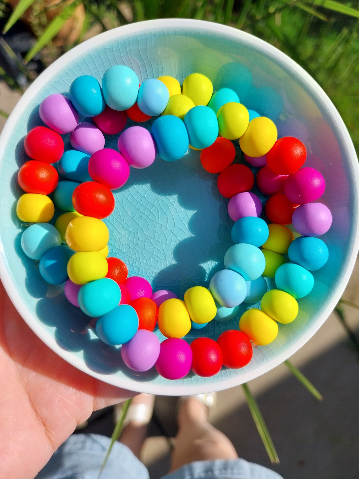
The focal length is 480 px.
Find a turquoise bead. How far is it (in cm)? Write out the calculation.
Position in the image: (99, 297)
Opposite edges: (80, 307), (119, 287)
Size in pixels = √((119 − 80)² + (307 − 287)²) = 44 px
Physical size ≈ 1.4 cm
Distance from the camera = focal length × physical size / size in pixels = 480 × 1.4 / 44 = 15.3 cm
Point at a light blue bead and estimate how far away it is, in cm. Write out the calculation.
Position in the image: (170, 137)
Opposite edges: (164, 115), (175, 160)
Size in pixels = √((175 − 164)² + (160 − 115)²) = 46 px
Physical size ≈ 1.6 cm
Distance from the camera = focal length × physical size / size in pixels = 480 × 1.6 / 46 = 16.7 cm
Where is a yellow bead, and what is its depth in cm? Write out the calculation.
Position in the image: (86, 234)
Opposite edges: (66, 233), (108, 235)
Size in pixels = √((108 − 66)² + (235 − 233)²) = 42 px
Physical size ≈ 1.3 cm
Distance from the camera = focal length × physical size / size in pixels = 480 × 1.3 / 42 = 14.9 cm
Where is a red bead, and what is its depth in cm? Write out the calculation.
Position in the image: (93, 199)
Opposite edges: (73, 192), (114, 207)
Size in pixels = √((114 − 73)² + (207 − 192)²) = 44 px
Physical size ≈ 1.4 cm
Distance from the camera = focal length × physical size / size in pixels = 480 × 1.4 / 44 = 15.3 cm
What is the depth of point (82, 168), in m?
0.167
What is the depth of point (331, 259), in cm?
16.5
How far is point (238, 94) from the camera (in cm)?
17.5
